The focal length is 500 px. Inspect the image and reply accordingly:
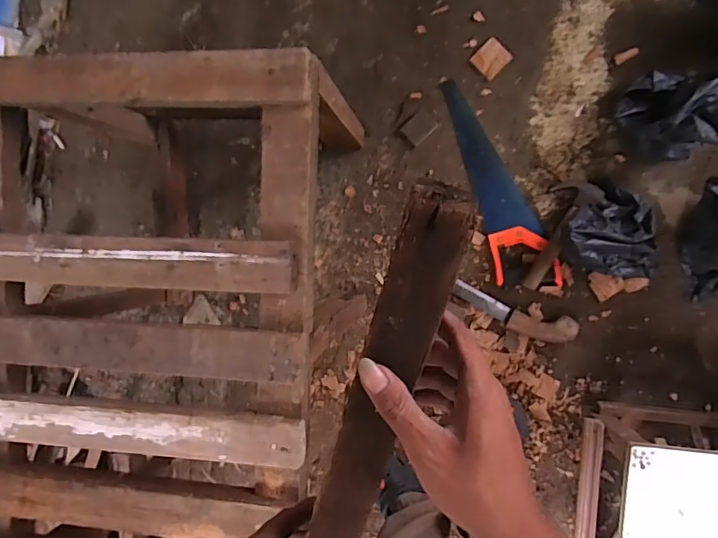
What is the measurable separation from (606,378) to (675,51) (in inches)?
24.40

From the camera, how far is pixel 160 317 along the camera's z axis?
1.11m

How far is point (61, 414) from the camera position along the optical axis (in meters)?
0.65

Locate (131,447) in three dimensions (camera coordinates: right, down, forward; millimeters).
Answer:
(-281, 223, 634)

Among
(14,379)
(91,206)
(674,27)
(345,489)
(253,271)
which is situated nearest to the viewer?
(345,489)

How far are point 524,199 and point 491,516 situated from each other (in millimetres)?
763

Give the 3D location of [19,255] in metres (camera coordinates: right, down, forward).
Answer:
(-0.423, -0.016, 0.651)

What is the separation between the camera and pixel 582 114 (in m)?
0.92

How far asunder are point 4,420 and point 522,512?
0.67 m

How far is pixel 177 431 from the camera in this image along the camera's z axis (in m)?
0.62

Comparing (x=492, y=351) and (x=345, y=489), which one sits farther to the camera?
(x=492, y=351)

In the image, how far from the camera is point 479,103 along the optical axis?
0.95 meters

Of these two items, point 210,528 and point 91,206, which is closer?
point 210,528

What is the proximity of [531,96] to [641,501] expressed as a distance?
2.351ft

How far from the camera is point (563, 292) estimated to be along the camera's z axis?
938 millimetres

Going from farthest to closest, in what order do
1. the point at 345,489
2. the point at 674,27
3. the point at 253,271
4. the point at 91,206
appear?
the point at 91,206
the point at 674,27
the point at 253,271
the point at 345,489

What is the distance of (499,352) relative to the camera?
96.2 centimetres

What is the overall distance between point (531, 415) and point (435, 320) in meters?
0.78

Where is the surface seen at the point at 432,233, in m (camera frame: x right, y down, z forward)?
(0.041, -0.019, 0.275)

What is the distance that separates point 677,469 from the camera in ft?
2.40

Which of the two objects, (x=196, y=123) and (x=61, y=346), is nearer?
(x=61, y=346)

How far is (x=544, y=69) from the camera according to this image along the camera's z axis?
0.92 m

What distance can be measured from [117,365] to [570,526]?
0.88 metres
